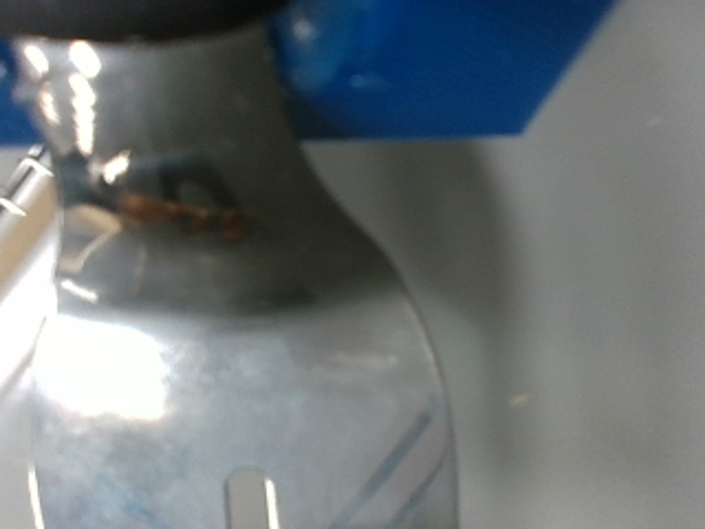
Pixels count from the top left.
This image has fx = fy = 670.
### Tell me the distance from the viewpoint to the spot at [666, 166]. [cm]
28.2 centimetres

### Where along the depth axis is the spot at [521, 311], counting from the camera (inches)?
11.0 inches

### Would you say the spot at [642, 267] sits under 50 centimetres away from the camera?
yes

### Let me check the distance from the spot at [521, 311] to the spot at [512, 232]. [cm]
3.3 centimetres

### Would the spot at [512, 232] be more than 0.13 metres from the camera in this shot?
yes

